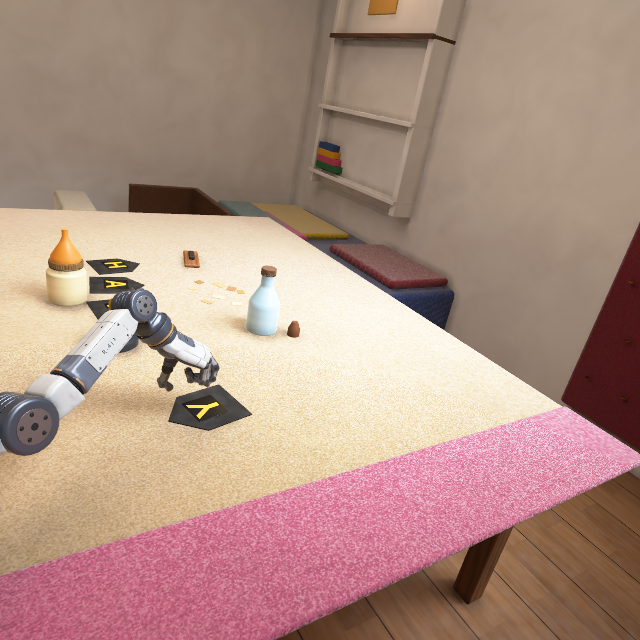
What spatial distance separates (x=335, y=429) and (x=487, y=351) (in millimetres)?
2181

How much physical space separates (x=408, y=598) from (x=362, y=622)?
0.593 feet

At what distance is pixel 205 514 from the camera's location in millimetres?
767

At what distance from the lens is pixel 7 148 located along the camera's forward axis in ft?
11.398

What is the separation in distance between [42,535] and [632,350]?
2378mm

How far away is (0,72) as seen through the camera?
10.742ft

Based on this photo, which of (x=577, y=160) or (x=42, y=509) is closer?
(x=42, y=509)

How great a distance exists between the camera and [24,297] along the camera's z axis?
135.2cm

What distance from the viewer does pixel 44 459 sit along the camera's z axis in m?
0.837

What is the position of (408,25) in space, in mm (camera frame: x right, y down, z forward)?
(577, -1918, 3200)

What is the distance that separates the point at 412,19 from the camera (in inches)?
124.64

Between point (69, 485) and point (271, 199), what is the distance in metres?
4.162

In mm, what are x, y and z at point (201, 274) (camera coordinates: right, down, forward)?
(-419, -161, 1737)

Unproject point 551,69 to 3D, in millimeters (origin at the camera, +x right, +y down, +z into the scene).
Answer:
(1186, -1284, 2517)

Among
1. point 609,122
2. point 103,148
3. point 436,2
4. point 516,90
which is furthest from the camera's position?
point 103,148

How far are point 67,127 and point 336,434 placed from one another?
3.588 metres

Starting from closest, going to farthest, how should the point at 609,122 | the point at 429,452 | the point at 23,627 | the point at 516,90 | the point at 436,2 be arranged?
the point at 23,627, the point at 429,452, the point at 609,122, the point at 516,90, the point at 436,2

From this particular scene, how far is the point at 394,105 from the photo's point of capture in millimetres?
3370

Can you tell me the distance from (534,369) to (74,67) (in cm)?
365.4

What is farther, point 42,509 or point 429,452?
point 429,452

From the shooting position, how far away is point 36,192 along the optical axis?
12.082 feet

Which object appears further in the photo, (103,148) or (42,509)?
(103,148)

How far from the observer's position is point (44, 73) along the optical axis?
339.6 cm
